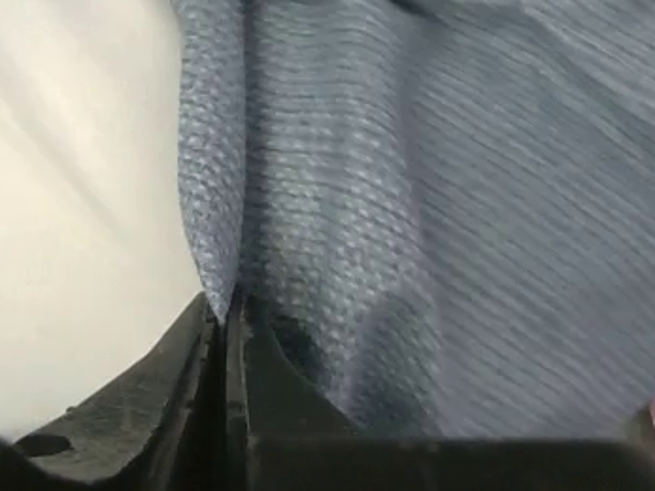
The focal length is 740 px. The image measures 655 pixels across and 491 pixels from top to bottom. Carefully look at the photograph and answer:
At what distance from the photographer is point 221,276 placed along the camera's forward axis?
13.5 centimetres

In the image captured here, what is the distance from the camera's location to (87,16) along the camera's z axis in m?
0.158

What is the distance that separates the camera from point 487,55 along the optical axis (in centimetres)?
17.2

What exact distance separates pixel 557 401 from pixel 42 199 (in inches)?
4.85

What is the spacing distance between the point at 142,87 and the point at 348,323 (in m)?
0.068

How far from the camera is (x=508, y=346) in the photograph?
0.531ft

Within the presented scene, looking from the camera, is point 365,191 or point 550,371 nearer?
point 365,191

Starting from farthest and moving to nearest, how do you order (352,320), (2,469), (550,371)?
(550,371) → (352,320) → (2,469)

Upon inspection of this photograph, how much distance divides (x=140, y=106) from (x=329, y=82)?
42mm

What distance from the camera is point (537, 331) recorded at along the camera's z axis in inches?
6.45

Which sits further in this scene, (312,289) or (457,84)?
(457,84)

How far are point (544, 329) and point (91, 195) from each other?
0.340 ft

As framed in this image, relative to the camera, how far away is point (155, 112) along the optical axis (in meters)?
0.159

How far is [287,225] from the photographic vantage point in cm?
14.5

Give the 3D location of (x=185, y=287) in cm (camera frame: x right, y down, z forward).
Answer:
(-3.2, 0.9, 16.3)

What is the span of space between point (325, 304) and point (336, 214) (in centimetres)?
1.8

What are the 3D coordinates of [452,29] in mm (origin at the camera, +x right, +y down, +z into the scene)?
(28, -50, 172)

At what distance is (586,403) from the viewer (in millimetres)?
169

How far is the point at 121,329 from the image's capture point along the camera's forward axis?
16.7 centimetres

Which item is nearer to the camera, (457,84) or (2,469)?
(2,469)

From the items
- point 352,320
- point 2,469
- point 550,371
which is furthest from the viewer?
point 550,371

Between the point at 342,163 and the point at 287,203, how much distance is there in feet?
0.043

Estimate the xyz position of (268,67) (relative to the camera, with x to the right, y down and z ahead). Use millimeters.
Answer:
(-12, -37, 153)
